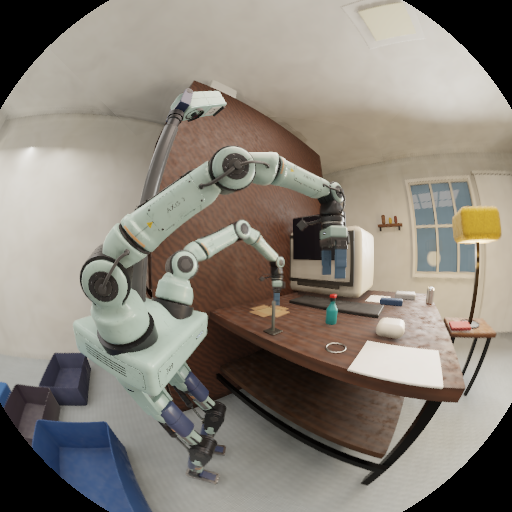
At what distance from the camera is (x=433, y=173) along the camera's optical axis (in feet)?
4.883

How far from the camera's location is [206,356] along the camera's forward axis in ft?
3.198

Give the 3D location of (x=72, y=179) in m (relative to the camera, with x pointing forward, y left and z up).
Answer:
(0.939, 1.781, 0.743)

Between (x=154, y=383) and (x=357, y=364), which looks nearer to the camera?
(x=154, y=383)

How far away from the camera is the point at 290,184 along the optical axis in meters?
0.380

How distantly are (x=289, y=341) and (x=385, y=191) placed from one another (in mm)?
2810

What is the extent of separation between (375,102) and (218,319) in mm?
2401

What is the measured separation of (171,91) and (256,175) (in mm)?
1792

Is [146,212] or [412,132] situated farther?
[412,132]

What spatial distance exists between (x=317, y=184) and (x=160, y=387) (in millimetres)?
600

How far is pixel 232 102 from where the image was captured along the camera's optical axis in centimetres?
108.0

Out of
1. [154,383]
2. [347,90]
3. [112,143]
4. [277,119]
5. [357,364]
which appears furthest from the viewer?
[277,119]

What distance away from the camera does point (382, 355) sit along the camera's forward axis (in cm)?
40.8

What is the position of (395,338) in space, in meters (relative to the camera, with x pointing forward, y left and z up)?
(0.495, -0.549, -0.325)

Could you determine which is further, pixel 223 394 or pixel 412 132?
pixel 412 132

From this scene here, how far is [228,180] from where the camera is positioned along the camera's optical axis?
29.5 cm

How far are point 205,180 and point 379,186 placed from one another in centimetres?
301.3

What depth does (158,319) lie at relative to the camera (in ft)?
1.367

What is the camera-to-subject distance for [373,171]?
2276mm

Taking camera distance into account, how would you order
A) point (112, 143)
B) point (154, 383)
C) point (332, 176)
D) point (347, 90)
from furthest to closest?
point (332, 176)
point (112, 143)
point (347, 90)
point (154, 383)

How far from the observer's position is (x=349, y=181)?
2632 millimetres

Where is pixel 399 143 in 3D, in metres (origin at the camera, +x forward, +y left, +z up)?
(1.541, -1.998, 1.567)

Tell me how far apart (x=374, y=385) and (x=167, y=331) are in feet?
1.948
